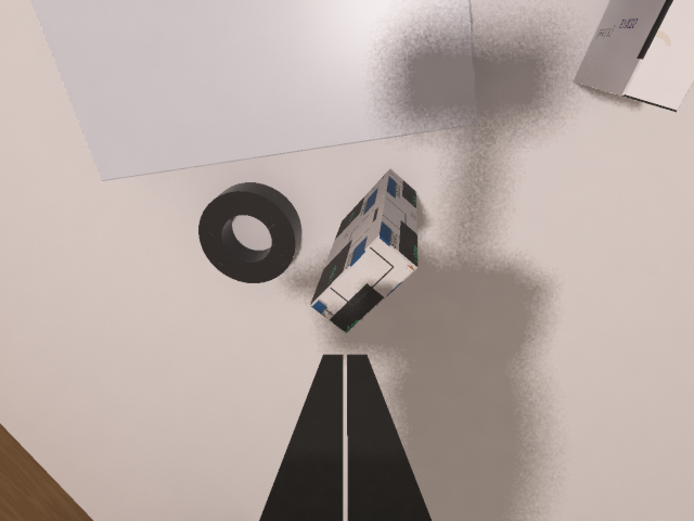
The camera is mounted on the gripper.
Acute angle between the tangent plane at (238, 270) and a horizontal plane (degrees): 0
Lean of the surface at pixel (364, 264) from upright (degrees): 90
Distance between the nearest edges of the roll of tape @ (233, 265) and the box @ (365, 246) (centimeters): 2.7
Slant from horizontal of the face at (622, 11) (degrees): 90
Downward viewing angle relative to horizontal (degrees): 64
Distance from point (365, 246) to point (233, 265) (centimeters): 13.6
